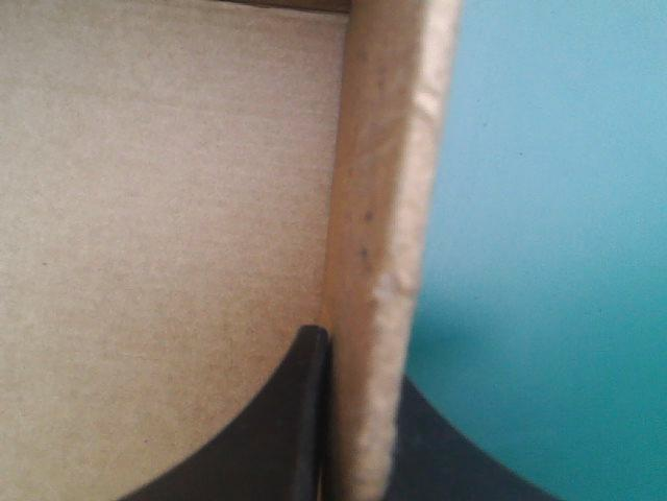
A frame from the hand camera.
Operator: Quick one: pixel <132, 295> or pixel <328, 361>, which is farther out from the camera?
A) pixel <328, 361>
B) pixel <132, 295>
Robot: B
Operator: Depth of pixel <182, 64> from the viewer?
A) 26.3 centimeters
B) 14.0 centimeters
Robot: B
Operator: Measure how far pixel <182, 64> and pixel <470, 329> are from each other.
A) 11.0 centimeters
B) 3.1 centimeters
C) 5.9 centimeters
Robot: A
Operator: Estimate how far from the lens pixel <117, 269> is.
A) 6.9 centimeters
B) 14.8 centimeters
C) 3.2 centimeters
D) 1.5 centimeters
Robot: B
Operator: How far is pixel <470, 329> from where the picture was taken?
A) 31.7 centimeters
B) 15.0 centimeters
Robot: B
